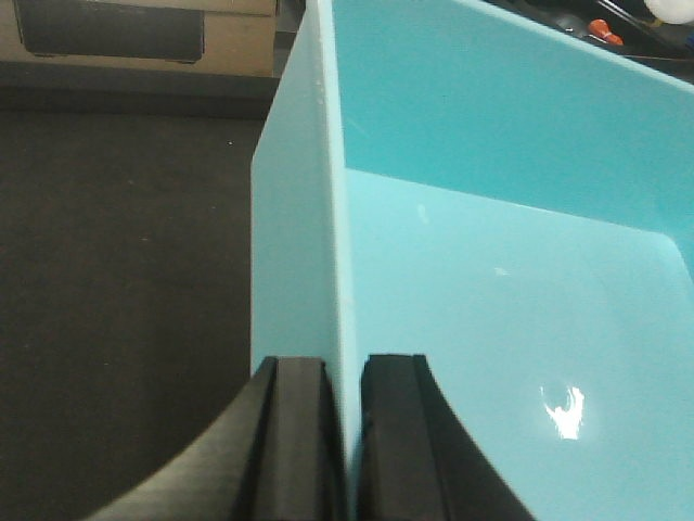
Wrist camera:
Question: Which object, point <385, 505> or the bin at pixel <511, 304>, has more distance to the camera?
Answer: the bin at pixel <511, 304>

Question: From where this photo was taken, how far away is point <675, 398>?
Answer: approximately 28.8 centimeters

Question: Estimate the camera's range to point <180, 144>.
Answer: approximately 83.9 centimeters

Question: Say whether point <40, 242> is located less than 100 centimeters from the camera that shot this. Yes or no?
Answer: yes

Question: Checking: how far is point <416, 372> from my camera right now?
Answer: approximately 10.1 centimeters

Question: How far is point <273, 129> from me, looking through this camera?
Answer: approximately 20.2 centimeters

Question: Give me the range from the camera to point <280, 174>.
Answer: approximately 18.6 centimeters

